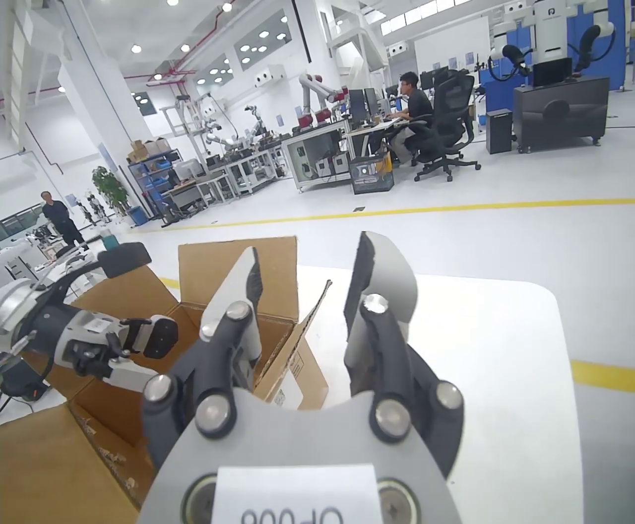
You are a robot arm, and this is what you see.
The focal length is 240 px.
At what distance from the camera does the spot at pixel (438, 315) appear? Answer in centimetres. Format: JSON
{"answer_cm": 45.3}

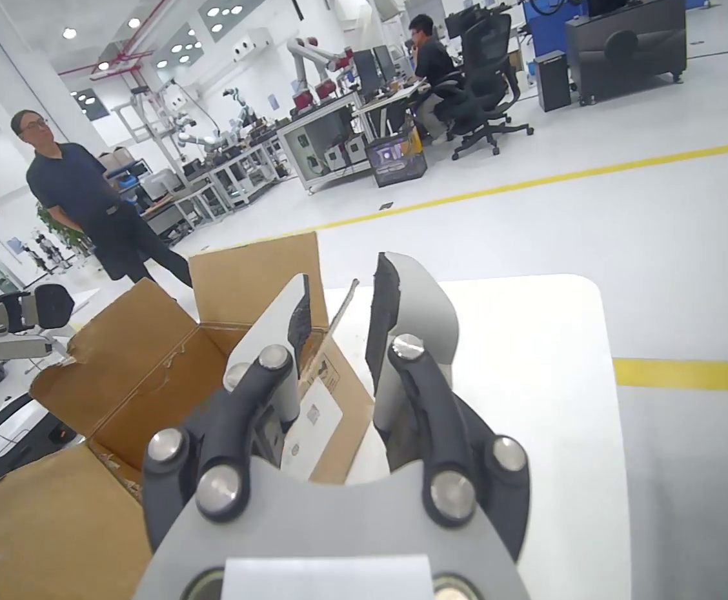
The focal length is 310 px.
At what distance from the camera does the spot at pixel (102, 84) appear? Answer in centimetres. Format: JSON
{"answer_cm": 534.2}

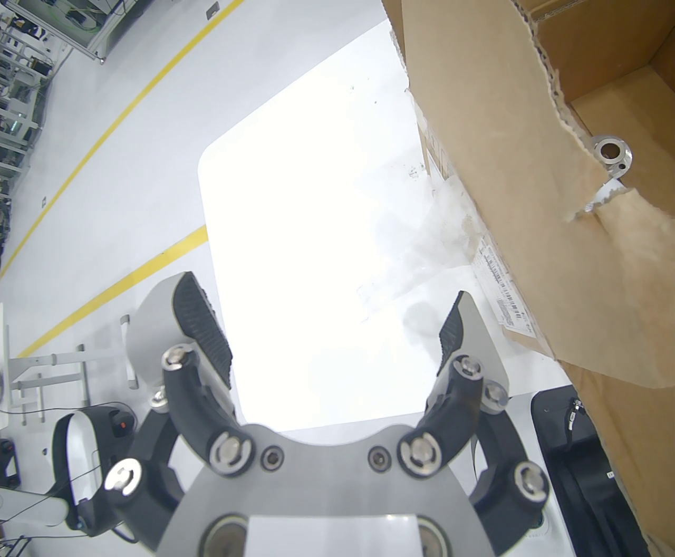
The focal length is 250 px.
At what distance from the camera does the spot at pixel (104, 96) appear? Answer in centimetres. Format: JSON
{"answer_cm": 202.9}

